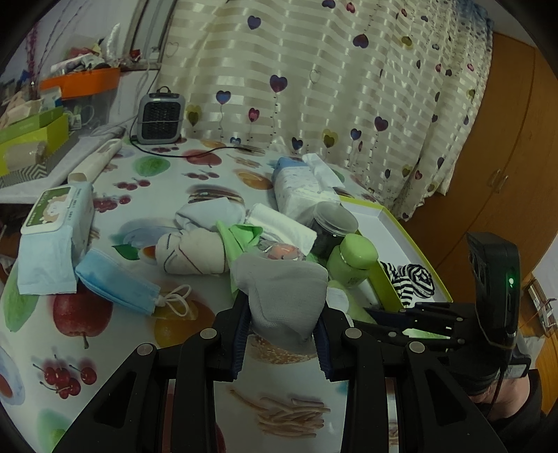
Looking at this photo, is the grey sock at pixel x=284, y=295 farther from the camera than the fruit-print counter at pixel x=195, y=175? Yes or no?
No.
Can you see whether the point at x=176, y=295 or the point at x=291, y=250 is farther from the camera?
The point at x=291, y=250.
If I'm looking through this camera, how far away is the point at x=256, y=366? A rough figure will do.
7 in.
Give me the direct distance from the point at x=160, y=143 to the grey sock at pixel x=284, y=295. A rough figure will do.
21 in.
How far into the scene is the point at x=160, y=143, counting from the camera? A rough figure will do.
18 in.
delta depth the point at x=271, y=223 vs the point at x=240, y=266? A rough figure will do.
8 in.
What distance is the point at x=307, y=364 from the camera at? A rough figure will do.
7 in.
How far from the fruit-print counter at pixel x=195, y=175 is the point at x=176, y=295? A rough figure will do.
11 in.
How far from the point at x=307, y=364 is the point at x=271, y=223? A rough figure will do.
7 in.
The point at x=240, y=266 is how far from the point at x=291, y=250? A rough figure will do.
5 in.
